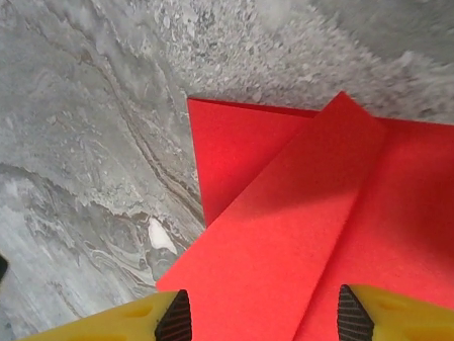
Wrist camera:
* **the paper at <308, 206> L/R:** Right.
